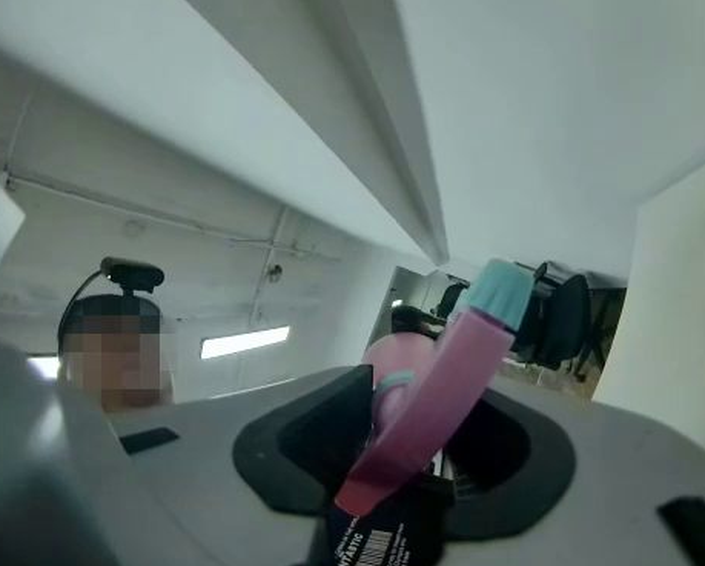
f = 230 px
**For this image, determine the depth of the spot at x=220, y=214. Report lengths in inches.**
78.0 in

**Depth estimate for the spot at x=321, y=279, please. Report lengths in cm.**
395.2 cm

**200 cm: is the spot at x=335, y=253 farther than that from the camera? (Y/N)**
Y

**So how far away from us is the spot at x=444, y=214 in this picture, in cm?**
117.9 cm

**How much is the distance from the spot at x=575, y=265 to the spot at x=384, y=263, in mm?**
2840 mm

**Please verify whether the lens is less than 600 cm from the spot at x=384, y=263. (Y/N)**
Y

